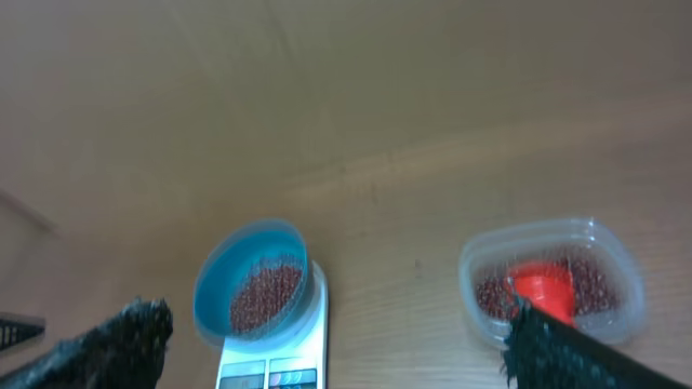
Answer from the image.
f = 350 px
gripper nearer the orange scoop vs the blue bowl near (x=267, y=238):
the orange scoop
EE-frame delta to the white scale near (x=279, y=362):
left by 84 millimetres; down by 315 millimetres; forward by 247 millimetres
